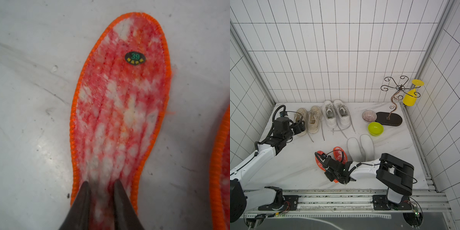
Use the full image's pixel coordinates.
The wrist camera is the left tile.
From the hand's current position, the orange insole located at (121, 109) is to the right.
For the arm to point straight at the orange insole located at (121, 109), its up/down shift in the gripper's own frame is 5 cm up.
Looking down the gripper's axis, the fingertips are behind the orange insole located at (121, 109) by 3 cm.
